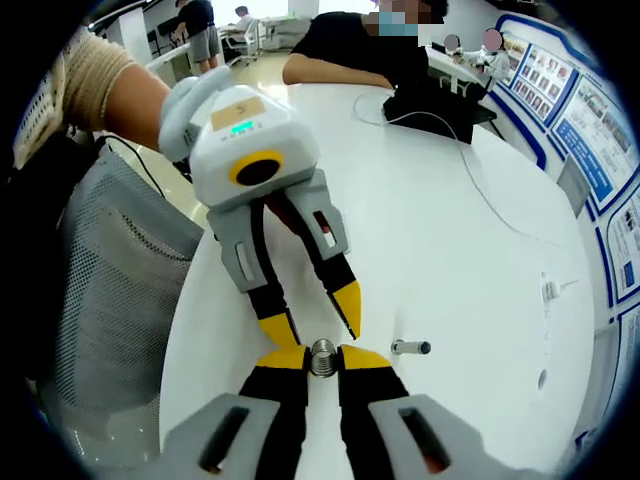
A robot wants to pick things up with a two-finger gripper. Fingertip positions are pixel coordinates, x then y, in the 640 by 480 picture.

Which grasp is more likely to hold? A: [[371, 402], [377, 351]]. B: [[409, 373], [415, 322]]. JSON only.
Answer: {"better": "B", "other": "misses"}

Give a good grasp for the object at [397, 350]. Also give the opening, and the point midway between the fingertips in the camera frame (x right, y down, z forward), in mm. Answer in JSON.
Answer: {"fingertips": [[405, 320], [408, 374]], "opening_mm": 54, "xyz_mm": [77, 94, 169]}

